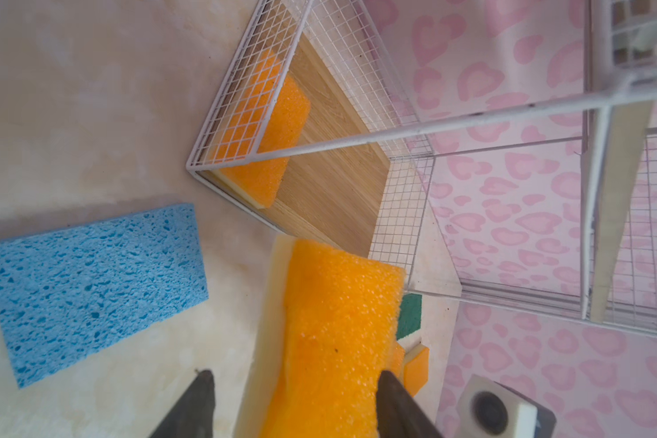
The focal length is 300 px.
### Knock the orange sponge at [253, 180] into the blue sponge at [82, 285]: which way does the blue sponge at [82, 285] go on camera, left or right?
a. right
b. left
b

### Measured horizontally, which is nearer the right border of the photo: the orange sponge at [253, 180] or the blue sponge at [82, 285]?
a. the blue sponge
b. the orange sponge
b

